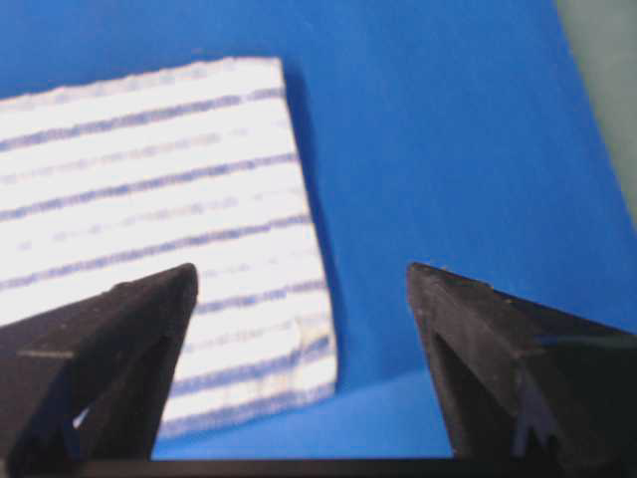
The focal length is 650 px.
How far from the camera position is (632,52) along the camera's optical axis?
295 millimetres

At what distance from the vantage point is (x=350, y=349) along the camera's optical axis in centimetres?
26.3

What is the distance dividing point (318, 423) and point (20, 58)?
19.2 centimetres

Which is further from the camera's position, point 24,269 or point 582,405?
point 24,269

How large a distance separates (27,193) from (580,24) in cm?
25.7

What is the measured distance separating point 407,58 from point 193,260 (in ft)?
0.433

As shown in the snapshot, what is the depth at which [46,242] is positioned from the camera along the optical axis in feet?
0.830

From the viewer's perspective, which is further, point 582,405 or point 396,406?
point 396,406

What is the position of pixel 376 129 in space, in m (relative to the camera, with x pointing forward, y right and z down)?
(0.283, 0.027, -0.052)

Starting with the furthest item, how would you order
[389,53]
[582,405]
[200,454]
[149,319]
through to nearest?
1. [389,53]
2. [200,454]
3. [149,319]
4. [582,405]

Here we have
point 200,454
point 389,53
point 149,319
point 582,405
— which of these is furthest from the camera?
point 389,53

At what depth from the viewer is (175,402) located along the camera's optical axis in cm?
24.8

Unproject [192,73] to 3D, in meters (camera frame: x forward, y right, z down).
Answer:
(0.270, -0.051, -0.073)

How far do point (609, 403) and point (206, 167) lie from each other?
0.695 feet

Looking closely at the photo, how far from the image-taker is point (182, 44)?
0.911 ft

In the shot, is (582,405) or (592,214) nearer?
(582,405)

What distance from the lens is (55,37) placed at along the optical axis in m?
0.270

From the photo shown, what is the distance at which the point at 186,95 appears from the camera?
26.9cm

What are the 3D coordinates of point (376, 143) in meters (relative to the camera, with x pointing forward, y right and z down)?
(0.281, 0.027, -0.045)

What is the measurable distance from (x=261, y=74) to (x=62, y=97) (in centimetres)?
8.1

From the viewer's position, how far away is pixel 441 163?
284 millimetres

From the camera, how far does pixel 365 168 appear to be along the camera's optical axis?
0.279 meters

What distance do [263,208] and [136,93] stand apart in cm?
7.1
